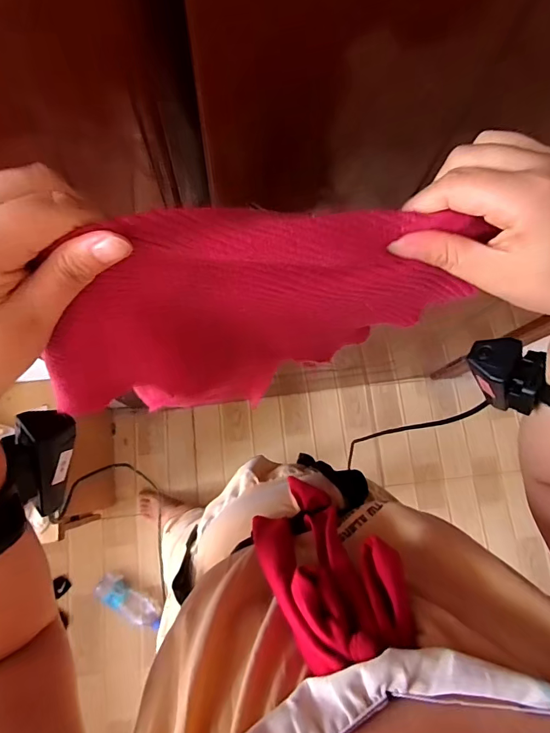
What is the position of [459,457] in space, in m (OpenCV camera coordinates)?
(0.585, 0.287, 1.330)

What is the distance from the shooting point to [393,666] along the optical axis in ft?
0.61

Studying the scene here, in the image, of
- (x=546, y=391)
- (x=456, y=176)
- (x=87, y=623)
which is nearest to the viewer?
(x=456, y=176)

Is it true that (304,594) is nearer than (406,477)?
Yes

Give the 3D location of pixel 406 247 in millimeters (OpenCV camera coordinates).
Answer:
(71, -65, 229)

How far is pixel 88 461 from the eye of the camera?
1228 millimetres

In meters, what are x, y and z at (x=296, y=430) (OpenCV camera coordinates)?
(0.071, 0.210, 1.369)

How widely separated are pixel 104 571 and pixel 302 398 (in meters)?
0.80

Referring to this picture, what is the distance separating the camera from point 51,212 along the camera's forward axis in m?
0.17

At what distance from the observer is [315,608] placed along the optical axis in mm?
223

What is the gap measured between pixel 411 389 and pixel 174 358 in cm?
123.2

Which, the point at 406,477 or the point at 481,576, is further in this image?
the point at 406,477

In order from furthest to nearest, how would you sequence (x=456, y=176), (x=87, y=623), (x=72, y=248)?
(x=87, y=623), (x=456, y=176), (x=72, y=248)

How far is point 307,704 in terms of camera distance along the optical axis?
18.9 centimetres

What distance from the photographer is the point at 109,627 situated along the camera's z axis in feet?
3.98

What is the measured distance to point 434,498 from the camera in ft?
4.26

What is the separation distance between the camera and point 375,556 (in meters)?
0.26

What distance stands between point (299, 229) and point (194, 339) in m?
0.10

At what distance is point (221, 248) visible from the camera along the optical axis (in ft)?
0.66

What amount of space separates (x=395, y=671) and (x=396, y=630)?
26 mm

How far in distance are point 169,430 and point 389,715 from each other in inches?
48.64

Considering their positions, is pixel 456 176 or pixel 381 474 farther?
pixel 381 474

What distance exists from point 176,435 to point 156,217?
1.23 meters
